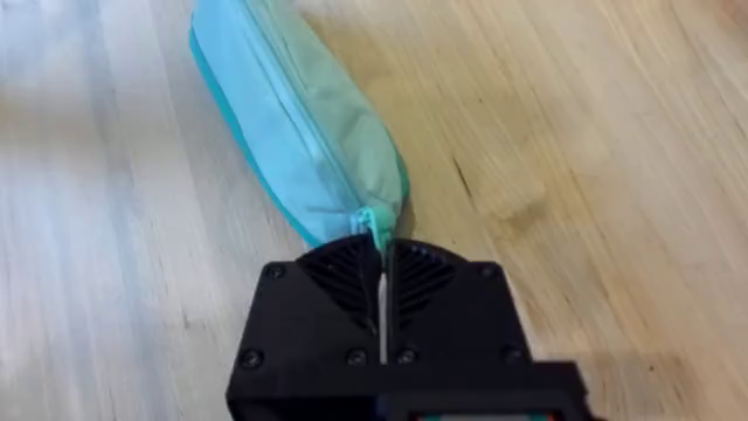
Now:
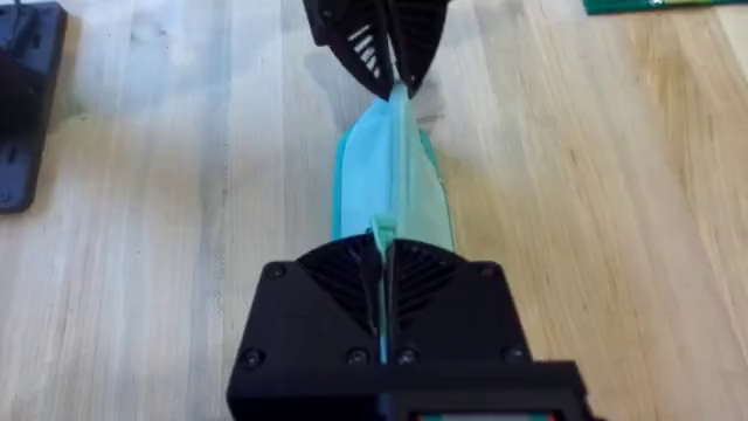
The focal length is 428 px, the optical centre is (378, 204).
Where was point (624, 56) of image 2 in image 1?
out of view
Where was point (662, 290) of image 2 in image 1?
[558, 61]
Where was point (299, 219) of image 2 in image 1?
[190, 110]
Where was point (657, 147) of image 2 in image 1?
out of view
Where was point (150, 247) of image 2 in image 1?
[63, 178]
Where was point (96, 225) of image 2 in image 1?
[12, 175]
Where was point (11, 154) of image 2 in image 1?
out of view
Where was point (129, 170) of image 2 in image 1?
[28, 119]
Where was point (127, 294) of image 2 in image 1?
[53, 223]
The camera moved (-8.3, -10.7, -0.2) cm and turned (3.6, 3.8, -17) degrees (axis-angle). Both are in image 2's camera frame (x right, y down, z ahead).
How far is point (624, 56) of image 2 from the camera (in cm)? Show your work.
In image 1: out of view, so can't triangulate
Depth ≈ 38.8 cm
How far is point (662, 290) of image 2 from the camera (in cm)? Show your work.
In image 1: (558, 61)
Lens distortion: small
Without the rotation = (558, 61) rotated by (-3.6, -3.8, 17) degrees = (552, 145)
Disparity in y = 145 - 290 = -145 px
Pixels from centre = 145 - 204 = -59 px
Depth = (focal length · move down - pixels from centre · move ahead) / disparity = (428 · (-10.7) - (-59) · (-0.2)) / (-145) = (-4579.6 - 11.8) / (-145) = -4591.4 / (-145) = 31.7 cm
